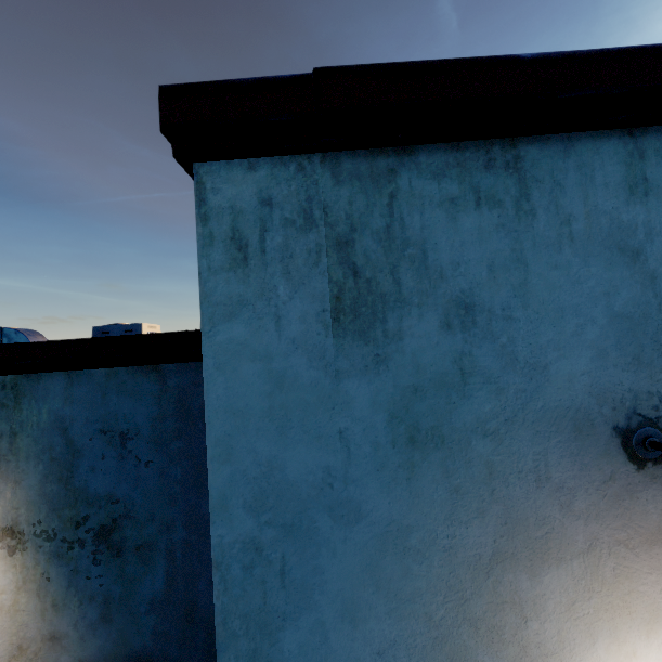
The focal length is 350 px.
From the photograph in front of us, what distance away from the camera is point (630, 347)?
1288mm

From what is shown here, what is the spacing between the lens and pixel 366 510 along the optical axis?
129 centimetres

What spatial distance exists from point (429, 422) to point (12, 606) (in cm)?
387

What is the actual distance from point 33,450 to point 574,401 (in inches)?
152

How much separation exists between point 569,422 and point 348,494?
2.82 ft

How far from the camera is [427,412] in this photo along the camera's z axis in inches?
51.0

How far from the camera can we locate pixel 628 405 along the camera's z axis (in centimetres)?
128

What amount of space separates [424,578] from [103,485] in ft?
9.17

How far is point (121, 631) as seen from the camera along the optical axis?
9.36ft

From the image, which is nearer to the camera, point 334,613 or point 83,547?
point 334,613

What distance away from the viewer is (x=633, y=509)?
1261 millimetres

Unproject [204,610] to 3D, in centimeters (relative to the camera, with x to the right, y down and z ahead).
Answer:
(-103, 226, 284)

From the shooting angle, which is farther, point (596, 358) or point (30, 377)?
point (30, 377)

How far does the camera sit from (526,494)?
127 cm

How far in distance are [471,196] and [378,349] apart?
693mm

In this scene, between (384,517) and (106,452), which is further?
(106,452)

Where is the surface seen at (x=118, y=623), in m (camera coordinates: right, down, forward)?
(-1.72, 2.37, 2.86)

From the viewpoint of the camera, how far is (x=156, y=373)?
294 cm

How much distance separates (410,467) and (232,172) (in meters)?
1.32

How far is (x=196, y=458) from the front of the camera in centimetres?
290

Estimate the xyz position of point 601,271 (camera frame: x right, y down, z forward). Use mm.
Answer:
(1026, -227, 1304)
